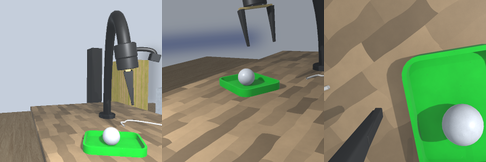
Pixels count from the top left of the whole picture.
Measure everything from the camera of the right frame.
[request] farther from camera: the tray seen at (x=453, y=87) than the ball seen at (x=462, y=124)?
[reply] yes
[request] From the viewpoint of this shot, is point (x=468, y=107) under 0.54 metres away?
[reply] yes
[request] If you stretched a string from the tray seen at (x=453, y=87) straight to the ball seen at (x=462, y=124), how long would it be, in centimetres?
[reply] 6.4 centimetres
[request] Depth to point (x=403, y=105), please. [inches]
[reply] 11.9 inches
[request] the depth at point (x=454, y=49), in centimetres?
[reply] 24.9 centimetres
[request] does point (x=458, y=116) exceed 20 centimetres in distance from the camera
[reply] yes
